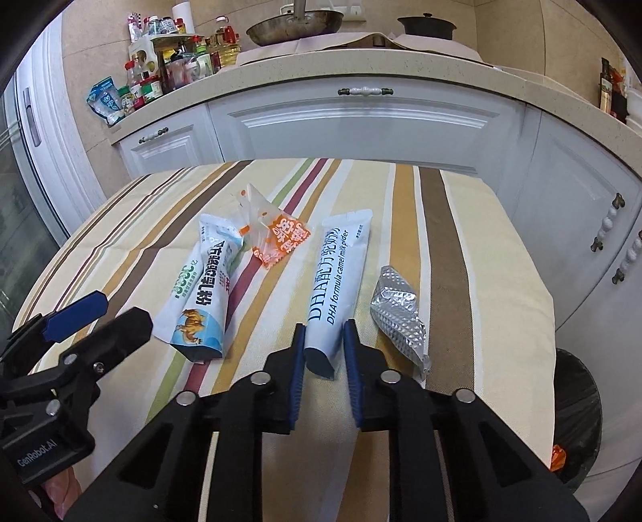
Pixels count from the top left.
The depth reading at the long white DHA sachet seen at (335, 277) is 14 cm.
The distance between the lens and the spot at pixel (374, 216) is 22 cm.
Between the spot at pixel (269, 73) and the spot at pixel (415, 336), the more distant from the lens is the spot at pixel (269, 73).
